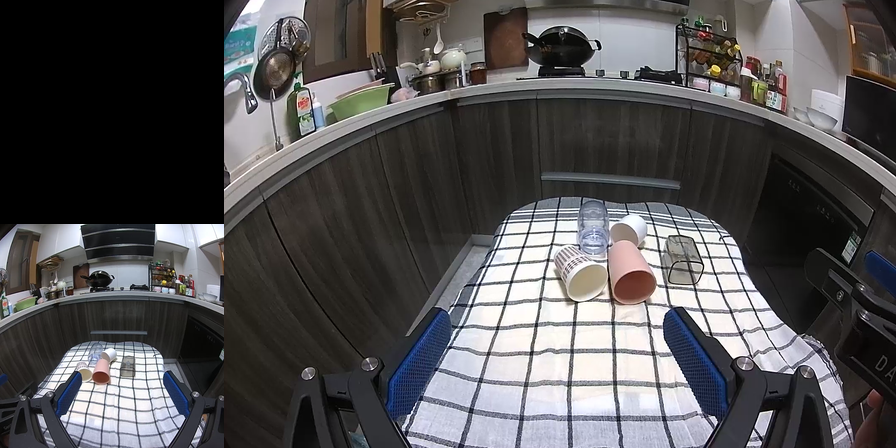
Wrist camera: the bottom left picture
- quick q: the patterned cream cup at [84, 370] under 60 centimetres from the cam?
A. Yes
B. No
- A.
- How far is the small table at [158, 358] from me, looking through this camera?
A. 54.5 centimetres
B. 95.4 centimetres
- A.
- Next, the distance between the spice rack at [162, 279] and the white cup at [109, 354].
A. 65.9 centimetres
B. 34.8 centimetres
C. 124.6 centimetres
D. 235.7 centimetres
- C.
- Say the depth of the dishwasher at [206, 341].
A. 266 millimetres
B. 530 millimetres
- B.
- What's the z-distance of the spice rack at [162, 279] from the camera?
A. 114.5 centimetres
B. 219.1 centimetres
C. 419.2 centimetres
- A.
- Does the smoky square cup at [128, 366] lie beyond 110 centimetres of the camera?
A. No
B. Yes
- A.
